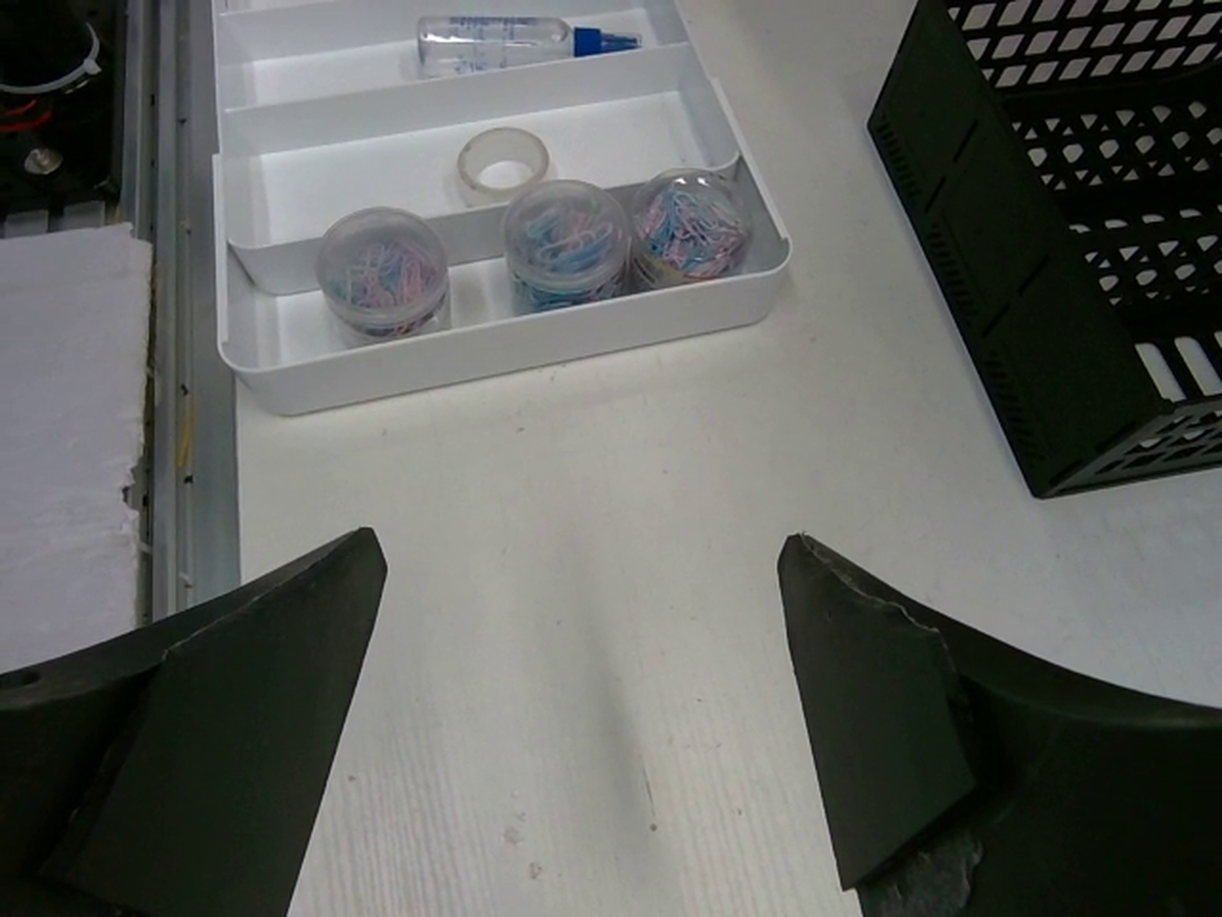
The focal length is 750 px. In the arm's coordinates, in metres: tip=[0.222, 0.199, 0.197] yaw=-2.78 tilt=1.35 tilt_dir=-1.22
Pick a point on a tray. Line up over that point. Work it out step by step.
Tray: pixel (333, 132)
Going straight down, the gripper lands at: (573, 703)
Gap right in the image ~ -0.146 m
Gap up in the image ~ 0.309 m
Image right, in the arm's axes = (cos(yaw), sin(yaw)) = (cos(-2.78), sin(-2.78)) = (-0.935, -0.354)
Image up, in the arm's axes = (-sin(yaw), cos(yaw)) = (0.354, -0.935)
Move = gap right * image right + gap up * image up = -0.146 * (-0.935, -0.354) + 0.309 * (0.354, -0.935) = (0.246, -0.237) m
New position = tip + move = (0.222, 0.199) + (0.246, -0.237) = (0.468, -0.038) m
Distance to move = sqrt(0.246**2 + (-0.237)**2) = 0.342 m
Lined up already (within 0.02 m)? 0.342 >= 0.02, so no
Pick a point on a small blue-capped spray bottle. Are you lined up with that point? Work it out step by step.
Small blue-capped spray bottle: pixel (455, 46)
Going straight down, the gripper lands at: (573, 703)
Gap right in the image ~ -0.081 m
Gap up in the image ~ 0.366 m
Image right, in the arm's axes = (cos(yaw), sin(yaw)) = (cos(-2.78), sin(-2.78)) = (-0.935, -0.354)
Image up, in the arm's axes = (-sin(yaw), cos(yaw)) = (0.354, -0.935)
Move = gap right * image right + gap up * image up = -0.081 * (-0.935, -0.354) + 0.366 * (0.354, -0.935) = (0.205, -0.314) m
New position = tip + move = (0.222, 0.199) + (0.205, -0.314) = (0.427, -0.115) m
Distance to move = sqrt(0.205**2 + (-0.314)**2) = 0.375 m
Lined up (within 0.02 m)? 0.375 >= 0.02, so no
